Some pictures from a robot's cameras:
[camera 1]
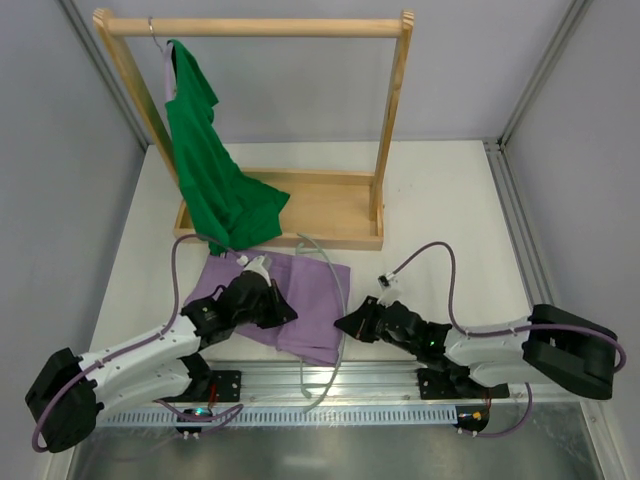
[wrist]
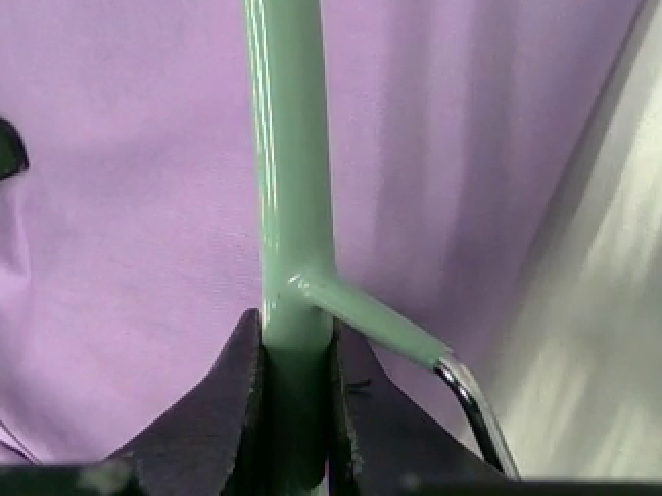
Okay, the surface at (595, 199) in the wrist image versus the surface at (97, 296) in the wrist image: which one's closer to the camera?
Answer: Should be the surface at (595, 199) in the wrist image.
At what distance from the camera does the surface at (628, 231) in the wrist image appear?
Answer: Depth: 13.5 centimeters.
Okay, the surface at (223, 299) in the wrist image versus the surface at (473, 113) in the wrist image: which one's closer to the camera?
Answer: The surface at (473, 113) in the wrist image is in front.
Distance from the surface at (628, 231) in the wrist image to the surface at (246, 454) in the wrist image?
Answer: Roughly 8.0 centimeters.
